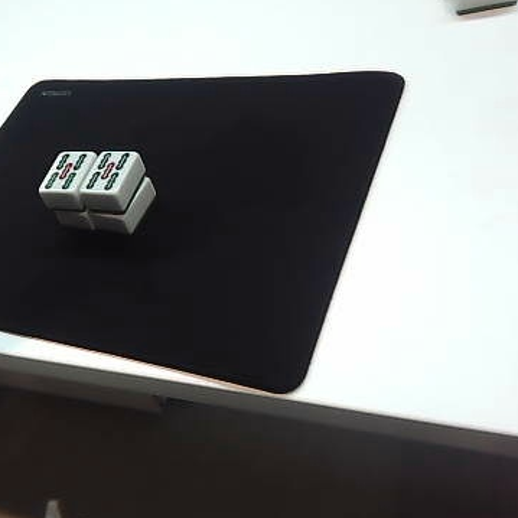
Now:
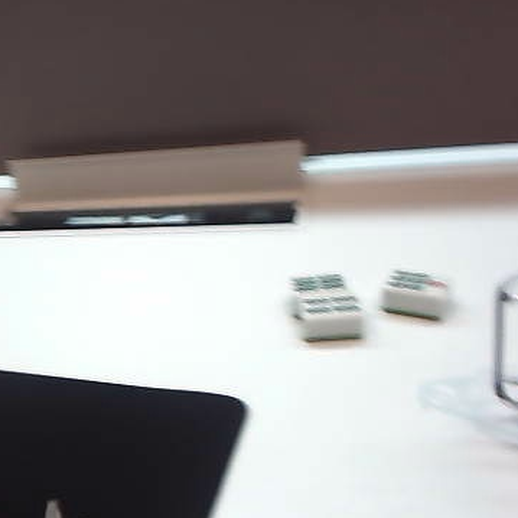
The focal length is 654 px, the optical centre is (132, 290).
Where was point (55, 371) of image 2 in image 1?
[217, 73]
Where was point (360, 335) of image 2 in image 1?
[514, 1]
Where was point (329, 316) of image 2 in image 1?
out of view
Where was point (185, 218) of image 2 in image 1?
out of view
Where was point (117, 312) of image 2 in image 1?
[266, 12]
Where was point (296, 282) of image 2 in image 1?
out of view
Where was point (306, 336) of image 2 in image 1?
[458, 9]
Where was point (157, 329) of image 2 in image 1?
[309, 23]
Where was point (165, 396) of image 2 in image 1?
[323, 79]
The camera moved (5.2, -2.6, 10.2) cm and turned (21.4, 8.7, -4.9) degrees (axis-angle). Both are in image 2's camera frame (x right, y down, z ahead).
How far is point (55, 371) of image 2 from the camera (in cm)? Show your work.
In image 1: (217, 73)
Lens distortion: small
Corrected for the turn = (217, 73) rotated by (-21.4, -8.7, 4.9) degrees = (122, 329)
Parallax in x = 122 − 55 = 67 px
Pixels from centre = 122 − 132 = -10 px
Depth = (focal length × move right − pixels from centre × move ahead) / parallax = (654 × 5.2 − (-10) × 10.2) / 67 = (3400.8 − (-102)) / 67 = 3502.8 / 67 = 52.3 cm
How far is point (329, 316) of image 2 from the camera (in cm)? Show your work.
In image 1: out of view, so can't triangulate
Estimated depth ≈ 48.5 cm
